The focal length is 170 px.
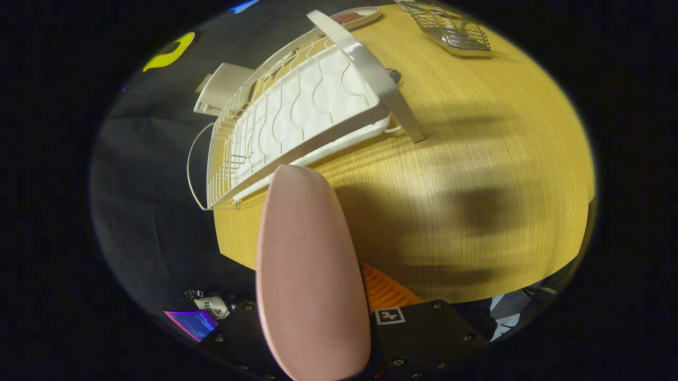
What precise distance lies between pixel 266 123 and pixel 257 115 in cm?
6.3

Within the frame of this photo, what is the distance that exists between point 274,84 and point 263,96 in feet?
0.14

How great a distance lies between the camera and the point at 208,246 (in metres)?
0.60

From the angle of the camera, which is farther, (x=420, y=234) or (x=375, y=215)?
(x=375, y=215)

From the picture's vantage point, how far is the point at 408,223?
6.20 inches

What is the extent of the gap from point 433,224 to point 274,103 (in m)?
0.35

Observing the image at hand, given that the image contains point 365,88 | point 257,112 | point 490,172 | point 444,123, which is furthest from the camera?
point 257,112

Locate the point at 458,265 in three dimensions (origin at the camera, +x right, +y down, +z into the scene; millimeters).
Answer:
(106, 73, 124)

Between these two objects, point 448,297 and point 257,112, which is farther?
point 257,112

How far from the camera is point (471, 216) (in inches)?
4.85

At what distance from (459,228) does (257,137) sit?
374mm

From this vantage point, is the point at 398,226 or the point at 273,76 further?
the point at 273,76

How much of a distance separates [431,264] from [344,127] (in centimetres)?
15.5

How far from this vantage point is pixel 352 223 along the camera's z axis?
19.2 cm

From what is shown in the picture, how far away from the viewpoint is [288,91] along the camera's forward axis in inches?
10.01

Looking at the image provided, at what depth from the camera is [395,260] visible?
16.0cm

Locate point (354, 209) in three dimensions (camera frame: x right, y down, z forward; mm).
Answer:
(11, 15, 191)

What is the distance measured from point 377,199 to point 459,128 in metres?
0.12

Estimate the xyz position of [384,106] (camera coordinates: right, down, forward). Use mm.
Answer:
(23, -59, 85)

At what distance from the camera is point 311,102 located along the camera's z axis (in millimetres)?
221

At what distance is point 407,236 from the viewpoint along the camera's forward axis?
0.16 meters

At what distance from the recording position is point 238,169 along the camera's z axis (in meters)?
0.35

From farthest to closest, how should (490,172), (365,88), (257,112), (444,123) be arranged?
(257,112) > (365,88) > (444,123) > (490,172)
